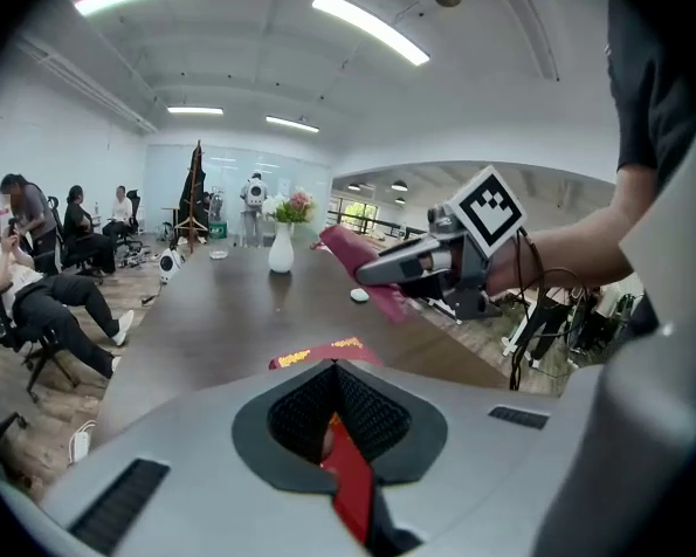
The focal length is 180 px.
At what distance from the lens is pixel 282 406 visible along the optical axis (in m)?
0.06

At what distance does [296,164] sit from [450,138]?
3.83 meters

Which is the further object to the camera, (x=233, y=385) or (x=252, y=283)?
(x=252, y=283)

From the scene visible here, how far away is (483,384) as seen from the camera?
31.8cm

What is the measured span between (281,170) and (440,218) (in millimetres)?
5109

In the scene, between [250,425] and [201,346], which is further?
[201,346]

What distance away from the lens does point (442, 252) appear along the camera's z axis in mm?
177

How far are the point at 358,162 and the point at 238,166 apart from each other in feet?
9.91

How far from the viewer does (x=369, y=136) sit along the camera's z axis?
334.9cm

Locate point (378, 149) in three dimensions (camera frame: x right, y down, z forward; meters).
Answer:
(0.683, -2.728, 3.193)

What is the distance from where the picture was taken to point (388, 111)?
8.881 ft

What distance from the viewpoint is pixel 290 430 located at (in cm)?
6.4

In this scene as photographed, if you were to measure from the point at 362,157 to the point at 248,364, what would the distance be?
456.8cm

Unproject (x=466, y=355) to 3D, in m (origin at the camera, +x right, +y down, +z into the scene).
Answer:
(0.318, 0.206, 0.410)

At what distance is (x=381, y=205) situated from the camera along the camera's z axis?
211.77 inches

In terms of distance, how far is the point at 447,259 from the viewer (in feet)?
0.59

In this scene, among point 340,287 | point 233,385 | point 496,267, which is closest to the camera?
point 233,385

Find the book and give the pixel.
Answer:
[346, 483]
